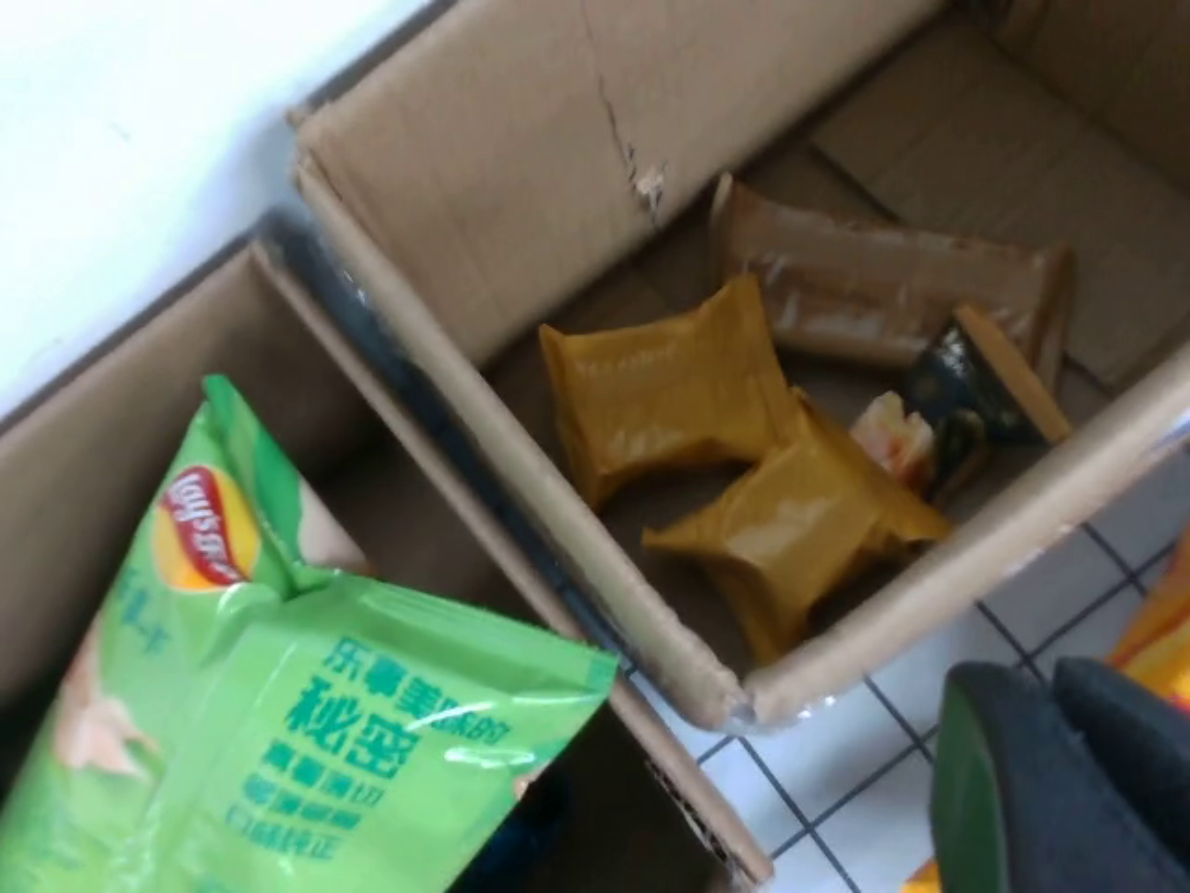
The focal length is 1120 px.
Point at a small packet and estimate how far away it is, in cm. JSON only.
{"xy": [679, 391], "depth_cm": 38.2}
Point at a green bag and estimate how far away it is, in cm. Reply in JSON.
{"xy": [274, 720], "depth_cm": 25.7}
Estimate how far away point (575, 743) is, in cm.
38.8
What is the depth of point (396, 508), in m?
0.427
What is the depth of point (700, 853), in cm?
37.2
